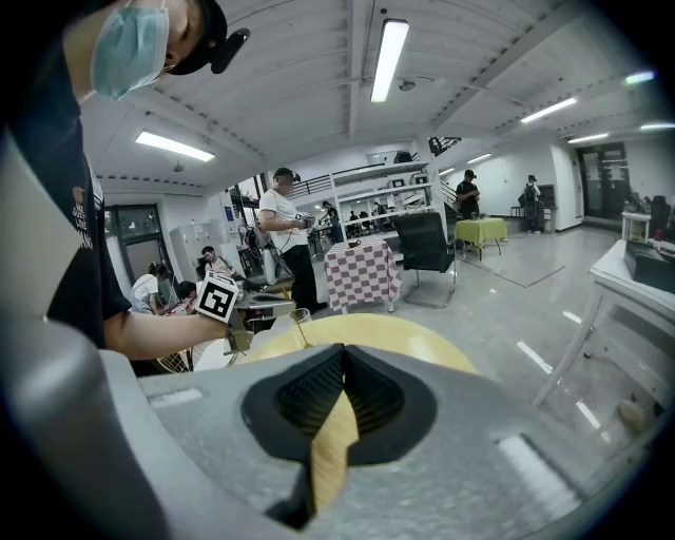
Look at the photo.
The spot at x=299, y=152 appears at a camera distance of 303 centimetres.
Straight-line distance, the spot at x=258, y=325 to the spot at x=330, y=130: 375 centimetres.
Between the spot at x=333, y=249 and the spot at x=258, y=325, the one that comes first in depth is the spot at x=258, y=325.
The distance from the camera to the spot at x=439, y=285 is 199 centimetres.
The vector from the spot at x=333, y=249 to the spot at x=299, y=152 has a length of 276 centimetres.
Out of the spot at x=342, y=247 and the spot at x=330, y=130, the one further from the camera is the spot at x=330, y=130.
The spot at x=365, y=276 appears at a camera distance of 160 centimetres.
